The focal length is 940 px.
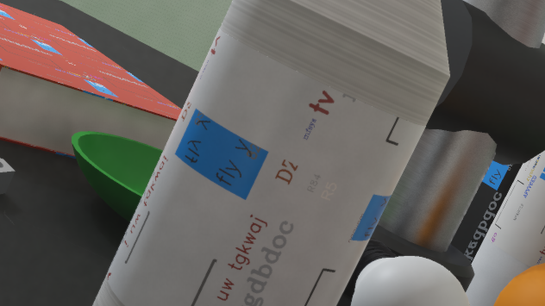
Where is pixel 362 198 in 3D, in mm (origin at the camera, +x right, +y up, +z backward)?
(25, -13, -267)

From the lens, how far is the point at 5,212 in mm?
349

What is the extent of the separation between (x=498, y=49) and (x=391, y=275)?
0.451ft

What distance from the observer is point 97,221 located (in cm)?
38.9

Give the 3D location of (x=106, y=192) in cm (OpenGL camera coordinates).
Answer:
(-6.8, -1.6, -38.7)

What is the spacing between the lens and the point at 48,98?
448 mm

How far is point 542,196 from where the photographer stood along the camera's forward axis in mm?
529

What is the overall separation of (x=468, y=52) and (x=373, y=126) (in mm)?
187

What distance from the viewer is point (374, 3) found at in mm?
256

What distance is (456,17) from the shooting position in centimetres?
44.6

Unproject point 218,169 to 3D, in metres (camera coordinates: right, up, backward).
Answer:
(-0.015, -0.005, -0.261)

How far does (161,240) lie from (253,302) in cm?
3.2

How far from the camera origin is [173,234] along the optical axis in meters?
0.267

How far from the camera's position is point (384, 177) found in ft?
0.885

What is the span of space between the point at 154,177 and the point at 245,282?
0.147 ft

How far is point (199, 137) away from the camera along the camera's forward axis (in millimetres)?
267
